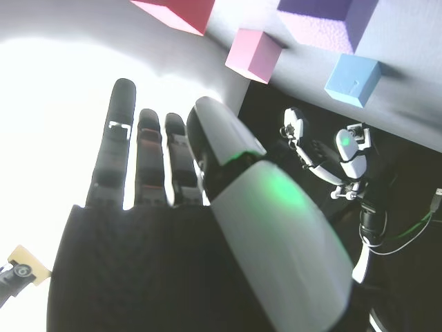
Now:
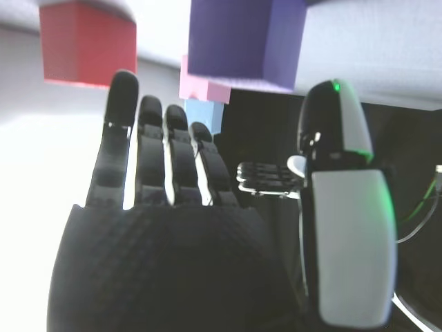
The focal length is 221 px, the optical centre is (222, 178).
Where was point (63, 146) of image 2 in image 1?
[102, 77]
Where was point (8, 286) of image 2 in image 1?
[11, 190]
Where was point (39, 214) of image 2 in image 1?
[61, 132]
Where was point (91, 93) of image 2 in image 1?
[142, 38]
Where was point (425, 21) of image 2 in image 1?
out of view
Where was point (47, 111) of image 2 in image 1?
[99, 39]
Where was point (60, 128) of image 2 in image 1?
[105, 60]
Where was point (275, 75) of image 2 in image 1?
[350, 21]
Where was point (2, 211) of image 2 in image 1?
[29, 117]
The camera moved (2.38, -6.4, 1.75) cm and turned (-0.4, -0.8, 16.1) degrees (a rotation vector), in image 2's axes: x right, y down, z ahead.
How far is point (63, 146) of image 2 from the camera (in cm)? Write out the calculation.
Match in image 1: (102, 77)
Lens distortion: too large to triangulate
Depth ≈ 37.9 cm
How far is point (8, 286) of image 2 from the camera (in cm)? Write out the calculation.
Match in image 1: (11, 190)
Lens distortion: too large to triangulate
Depth ≈ 34.5 cm
